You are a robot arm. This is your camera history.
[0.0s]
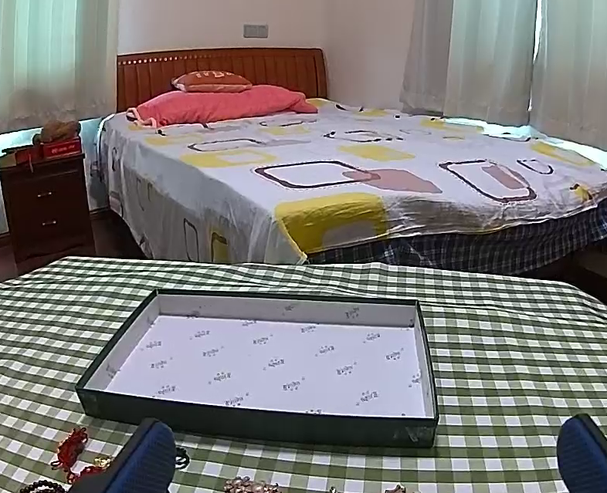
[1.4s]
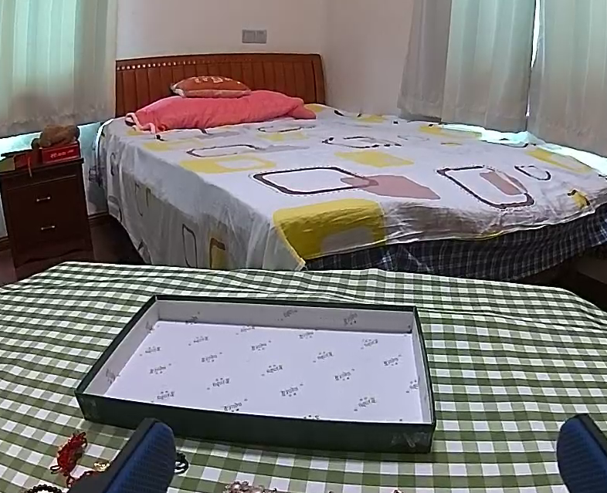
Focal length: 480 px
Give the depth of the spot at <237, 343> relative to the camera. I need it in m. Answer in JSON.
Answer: {"answer_m": 0.534}
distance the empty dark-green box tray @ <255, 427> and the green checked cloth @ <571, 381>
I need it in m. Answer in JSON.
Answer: {"answer_m": 0.341}
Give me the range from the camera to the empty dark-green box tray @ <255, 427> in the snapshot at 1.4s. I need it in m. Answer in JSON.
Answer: {"answer_m": 0.370}
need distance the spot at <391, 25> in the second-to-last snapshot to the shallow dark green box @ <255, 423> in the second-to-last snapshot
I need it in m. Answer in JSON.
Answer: {"answer_m": 2.545}
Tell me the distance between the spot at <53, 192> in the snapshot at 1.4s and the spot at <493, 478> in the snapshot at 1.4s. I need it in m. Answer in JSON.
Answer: {"answer_m": 2.287}
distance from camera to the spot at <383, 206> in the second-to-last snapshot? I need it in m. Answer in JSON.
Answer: {"answer_m": 0.853}
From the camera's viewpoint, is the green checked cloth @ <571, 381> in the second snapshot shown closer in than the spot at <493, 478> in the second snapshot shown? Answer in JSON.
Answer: {"answer": false}
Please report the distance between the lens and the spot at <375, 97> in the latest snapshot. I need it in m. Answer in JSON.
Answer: {"answer_m": 2.655}
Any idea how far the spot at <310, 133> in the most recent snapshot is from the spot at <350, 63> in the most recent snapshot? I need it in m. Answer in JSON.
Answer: {"answer_m": 1.176}
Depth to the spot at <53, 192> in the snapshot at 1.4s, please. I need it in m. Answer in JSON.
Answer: {"answer_m": 2.088}
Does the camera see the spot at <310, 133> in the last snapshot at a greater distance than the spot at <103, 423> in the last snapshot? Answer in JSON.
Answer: {"answer": true}
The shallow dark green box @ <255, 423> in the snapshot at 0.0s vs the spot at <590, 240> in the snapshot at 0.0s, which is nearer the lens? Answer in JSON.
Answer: {"answer": "shallow dark green box @ <255, 423> in the snapshot at 0.0s"}
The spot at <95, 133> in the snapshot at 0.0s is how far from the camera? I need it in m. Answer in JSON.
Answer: {"answer_m": 2.377}
